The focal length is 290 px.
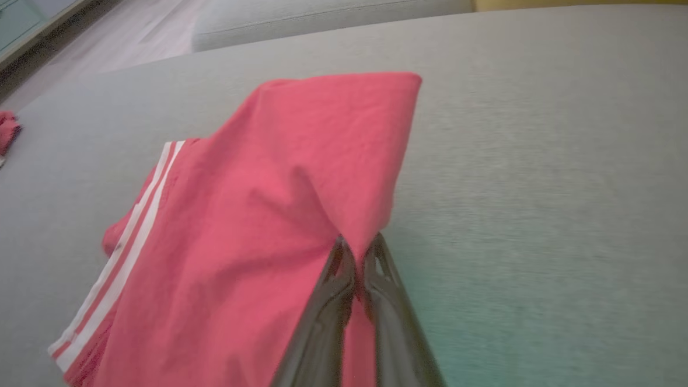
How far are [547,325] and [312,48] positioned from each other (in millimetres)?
358

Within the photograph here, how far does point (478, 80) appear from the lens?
255mm

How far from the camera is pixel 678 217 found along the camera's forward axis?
6.04 inches

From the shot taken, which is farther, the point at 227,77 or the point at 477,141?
the point at 227,77

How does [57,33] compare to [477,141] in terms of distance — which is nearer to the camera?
[477,141]

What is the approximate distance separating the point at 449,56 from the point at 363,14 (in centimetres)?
30.0

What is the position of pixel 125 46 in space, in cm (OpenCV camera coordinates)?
(-122.9, -82.3, 168.4)

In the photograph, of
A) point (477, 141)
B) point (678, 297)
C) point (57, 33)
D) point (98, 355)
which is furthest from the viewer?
point (57, 33)

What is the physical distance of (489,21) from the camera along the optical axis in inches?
12.83

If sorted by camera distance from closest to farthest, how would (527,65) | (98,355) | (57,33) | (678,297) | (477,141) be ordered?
(678,297), (98,355), (477,141), (527,65), (57,33)

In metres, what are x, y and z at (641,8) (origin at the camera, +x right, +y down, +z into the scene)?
(0.322, -0.203, 0.294)

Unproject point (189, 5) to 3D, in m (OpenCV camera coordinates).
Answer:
(-0.963, -1.175, 1.892)

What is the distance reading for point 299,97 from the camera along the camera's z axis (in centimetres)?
12.9

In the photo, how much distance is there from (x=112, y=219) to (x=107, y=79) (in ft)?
1.092

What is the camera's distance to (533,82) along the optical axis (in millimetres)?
243

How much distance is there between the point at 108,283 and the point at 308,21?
0.523m

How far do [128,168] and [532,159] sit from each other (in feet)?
1.137

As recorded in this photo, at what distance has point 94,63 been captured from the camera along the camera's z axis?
1.647 metres

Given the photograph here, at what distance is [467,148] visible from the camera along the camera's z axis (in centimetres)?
21.1

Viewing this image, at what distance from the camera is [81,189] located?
279 millimetres

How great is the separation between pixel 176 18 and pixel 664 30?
2185mm

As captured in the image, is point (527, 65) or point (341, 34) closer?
point (527, 65)

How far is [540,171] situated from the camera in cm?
18.8
